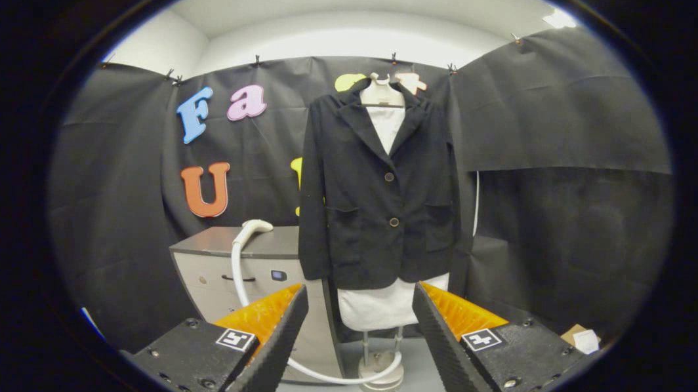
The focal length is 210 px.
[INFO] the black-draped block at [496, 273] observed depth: 33.9 inches
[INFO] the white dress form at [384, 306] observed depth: 20.0 inches
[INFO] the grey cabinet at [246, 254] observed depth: 19.7 inches
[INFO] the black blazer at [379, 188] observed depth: 20.4 inches
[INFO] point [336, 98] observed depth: 21.6 inches
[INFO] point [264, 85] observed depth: 35.5 inches
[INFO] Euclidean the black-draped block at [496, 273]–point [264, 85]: 66.6 inches
